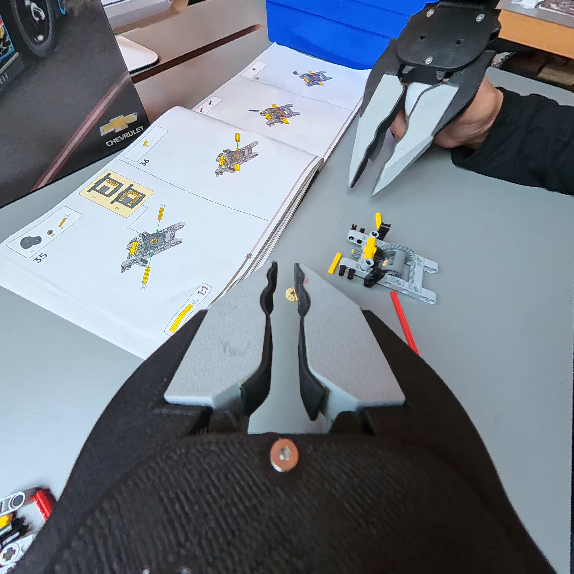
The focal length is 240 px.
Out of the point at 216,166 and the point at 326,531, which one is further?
the point at 216,166

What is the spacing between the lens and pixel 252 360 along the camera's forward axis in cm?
7.5

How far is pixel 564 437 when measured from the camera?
6.48 inches

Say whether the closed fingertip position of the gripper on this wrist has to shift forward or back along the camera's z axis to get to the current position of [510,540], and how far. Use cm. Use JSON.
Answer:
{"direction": "back", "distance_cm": 11.0}

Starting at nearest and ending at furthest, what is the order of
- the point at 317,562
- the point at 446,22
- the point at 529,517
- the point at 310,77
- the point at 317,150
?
the point at 317,562 < the point at 529,517 < the point at 446,22 < the point at 317,150 < the point at 310,77

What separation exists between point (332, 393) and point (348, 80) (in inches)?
19.27

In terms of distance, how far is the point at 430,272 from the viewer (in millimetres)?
222

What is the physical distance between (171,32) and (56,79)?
1.191ft

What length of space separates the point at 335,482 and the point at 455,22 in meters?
0.328

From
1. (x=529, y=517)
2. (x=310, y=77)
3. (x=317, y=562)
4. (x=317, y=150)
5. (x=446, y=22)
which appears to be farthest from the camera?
(x=310, y=77)

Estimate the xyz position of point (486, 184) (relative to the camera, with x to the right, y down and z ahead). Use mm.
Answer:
(241, -124, 291)

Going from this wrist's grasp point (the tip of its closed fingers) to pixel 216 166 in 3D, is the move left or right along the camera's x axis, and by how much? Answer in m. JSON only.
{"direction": "left", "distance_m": 0.077}

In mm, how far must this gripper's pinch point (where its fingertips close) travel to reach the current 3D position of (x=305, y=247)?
82

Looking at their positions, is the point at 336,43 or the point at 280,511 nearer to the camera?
the point at 280,511

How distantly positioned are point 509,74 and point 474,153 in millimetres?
349

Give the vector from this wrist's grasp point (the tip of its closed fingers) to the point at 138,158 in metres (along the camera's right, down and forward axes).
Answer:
(-0.158, -0.122, 0.105)

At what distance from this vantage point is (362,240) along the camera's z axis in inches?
8.67

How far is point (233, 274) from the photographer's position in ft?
0.660

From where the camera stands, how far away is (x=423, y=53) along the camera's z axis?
21.0cm

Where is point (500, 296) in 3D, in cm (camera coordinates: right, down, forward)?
(19.2, 0.8, 21.7)

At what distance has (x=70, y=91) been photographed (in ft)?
0.711

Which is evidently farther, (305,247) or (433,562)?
(305,247)

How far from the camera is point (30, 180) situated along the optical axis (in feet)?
0.750

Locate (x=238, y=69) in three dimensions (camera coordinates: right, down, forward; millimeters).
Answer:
(-79, -350, 387)

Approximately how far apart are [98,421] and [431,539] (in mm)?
74

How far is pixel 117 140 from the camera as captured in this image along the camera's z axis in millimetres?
267

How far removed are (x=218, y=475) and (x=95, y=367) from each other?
0.550 feet
